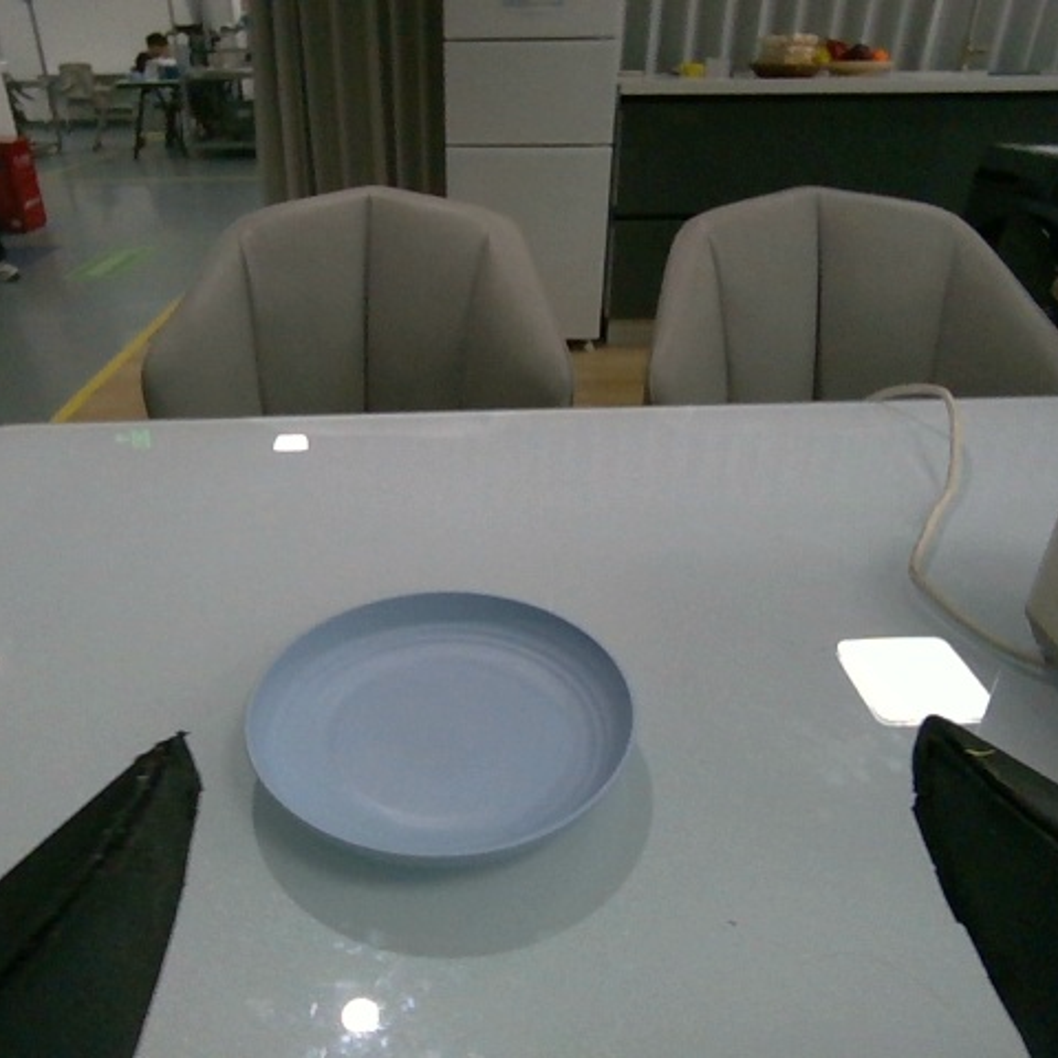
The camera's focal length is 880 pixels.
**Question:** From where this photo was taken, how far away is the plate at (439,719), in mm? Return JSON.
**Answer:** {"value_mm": 472}

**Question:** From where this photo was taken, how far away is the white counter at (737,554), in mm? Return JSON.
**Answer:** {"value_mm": 622}

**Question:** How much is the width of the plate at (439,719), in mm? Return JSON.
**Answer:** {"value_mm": 193}

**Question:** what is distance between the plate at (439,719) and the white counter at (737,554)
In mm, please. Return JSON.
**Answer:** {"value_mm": 271}

